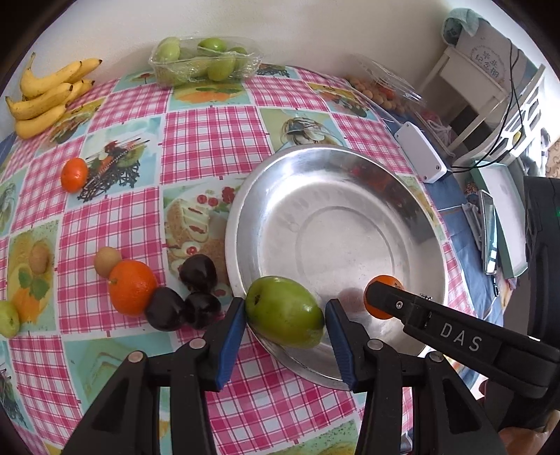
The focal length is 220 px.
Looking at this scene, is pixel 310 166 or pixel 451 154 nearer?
pixel 310 166

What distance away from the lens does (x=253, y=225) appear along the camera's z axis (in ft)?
0.572

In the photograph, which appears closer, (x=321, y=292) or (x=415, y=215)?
(x=321, y=292)

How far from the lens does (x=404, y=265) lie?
0.221 meters

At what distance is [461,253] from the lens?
10.71 inches

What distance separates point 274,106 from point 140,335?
31.8cm

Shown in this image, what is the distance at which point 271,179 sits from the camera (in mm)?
186

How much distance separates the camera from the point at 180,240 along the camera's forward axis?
0.544ft

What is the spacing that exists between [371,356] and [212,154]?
0.741ft

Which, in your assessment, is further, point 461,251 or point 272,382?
point 461,251

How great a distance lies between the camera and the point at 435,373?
5.3cm

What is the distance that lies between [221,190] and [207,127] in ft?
0.325

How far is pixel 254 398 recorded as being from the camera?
134 millimetres

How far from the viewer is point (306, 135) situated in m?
0.257

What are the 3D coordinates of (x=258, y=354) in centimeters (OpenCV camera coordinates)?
(-2.0, 8.2, 15.0)

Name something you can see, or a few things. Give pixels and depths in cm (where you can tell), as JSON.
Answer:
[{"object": "small brown fruit", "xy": [106, 260], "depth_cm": 12.3}, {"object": "green mango", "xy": [283, 311], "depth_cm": 10.1}, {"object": "tabletop", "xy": [217, 140], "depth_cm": 21.5}, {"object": "mandarin", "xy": [74, 174]}]

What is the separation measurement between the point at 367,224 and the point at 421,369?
0.186m

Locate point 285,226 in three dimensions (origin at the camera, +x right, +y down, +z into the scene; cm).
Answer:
(0.1, -1.8, 19.6)
